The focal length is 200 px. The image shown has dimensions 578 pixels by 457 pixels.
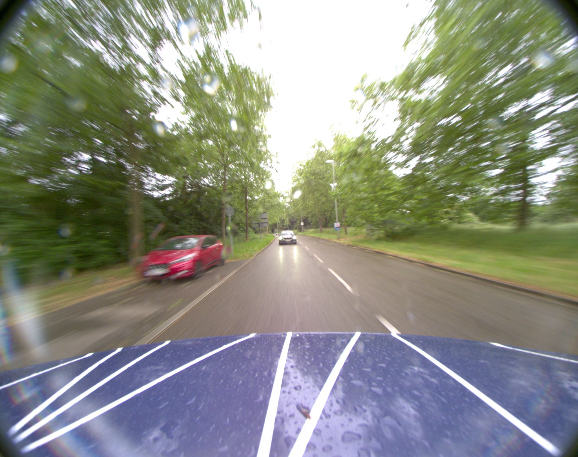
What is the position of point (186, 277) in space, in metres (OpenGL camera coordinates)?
(-3.14, -1.39, -6.12)

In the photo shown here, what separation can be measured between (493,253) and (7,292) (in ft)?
53.9

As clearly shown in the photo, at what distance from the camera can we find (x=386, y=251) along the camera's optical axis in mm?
10817

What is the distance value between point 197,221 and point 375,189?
19.7 meters

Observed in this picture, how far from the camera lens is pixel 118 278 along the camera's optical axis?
718 cm

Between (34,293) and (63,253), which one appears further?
(63,253)

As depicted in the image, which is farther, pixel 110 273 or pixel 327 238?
pixel 327 238

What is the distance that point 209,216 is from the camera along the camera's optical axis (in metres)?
28.8

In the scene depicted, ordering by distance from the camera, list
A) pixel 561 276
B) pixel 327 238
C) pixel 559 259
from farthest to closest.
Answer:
1. pixel 327 238
2. pixel 559 259
3. pixel 561 276

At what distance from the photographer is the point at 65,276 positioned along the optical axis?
27.6 feet

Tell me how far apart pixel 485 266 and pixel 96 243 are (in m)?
15.8

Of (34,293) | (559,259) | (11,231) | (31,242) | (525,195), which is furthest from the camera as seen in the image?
(525,195)

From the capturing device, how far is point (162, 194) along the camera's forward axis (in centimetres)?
2164

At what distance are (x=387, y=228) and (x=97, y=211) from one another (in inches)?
759

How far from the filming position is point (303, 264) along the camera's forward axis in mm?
9091

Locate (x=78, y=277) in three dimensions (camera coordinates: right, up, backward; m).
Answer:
(-8.97, -1.99, -8.60)

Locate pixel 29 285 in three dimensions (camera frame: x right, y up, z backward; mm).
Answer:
(-8619, -1798, -6722)

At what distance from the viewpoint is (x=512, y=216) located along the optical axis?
1335 cm

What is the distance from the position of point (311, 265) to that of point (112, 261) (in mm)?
10639

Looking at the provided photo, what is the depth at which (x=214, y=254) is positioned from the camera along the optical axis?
8178 mm

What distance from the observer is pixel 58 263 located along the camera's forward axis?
24.6 ft

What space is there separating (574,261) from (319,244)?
13964mm
